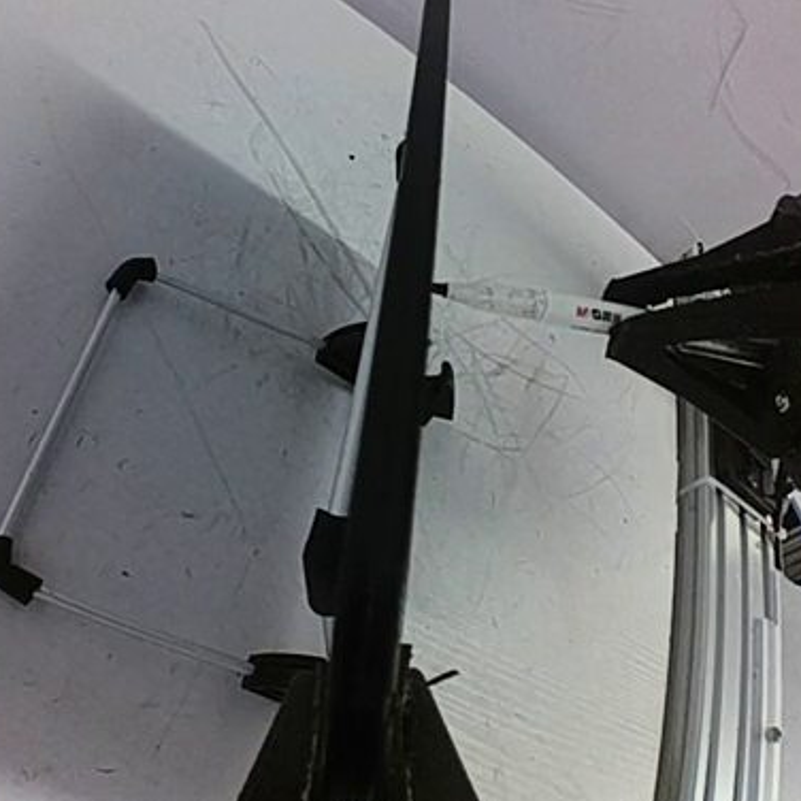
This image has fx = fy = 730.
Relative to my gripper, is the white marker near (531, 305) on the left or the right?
right
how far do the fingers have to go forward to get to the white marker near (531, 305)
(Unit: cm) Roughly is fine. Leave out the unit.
13
